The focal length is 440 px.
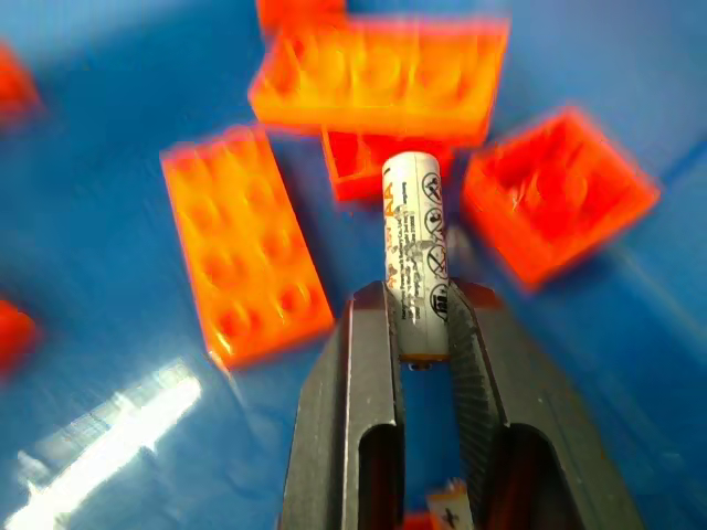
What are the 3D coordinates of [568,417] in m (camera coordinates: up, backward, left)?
(-0.022, -0.061, -0.031)

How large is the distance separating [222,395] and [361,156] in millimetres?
75

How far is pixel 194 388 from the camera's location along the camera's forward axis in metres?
0.110

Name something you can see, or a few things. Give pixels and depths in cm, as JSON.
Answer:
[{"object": "held battery", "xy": [417, 258], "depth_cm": 9.8}]

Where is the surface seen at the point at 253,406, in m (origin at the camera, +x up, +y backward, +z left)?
(-0.035, -0.107, 0.023)

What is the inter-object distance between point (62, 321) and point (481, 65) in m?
0.132

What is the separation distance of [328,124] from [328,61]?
0.018 meters

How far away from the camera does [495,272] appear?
0.121 meters

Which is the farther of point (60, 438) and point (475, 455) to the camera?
point (60, 438)

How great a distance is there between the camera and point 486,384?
0.212 ft

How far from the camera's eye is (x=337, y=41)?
12.0 centimetres

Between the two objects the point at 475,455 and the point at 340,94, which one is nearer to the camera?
the point at 475,455

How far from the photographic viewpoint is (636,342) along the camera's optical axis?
0.368ft

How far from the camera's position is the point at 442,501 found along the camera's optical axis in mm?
94

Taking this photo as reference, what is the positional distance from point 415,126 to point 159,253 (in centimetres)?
8.1

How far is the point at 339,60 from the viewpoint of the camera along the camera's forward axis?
117mm

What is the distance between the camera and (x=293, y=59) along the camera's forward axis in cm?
11.8
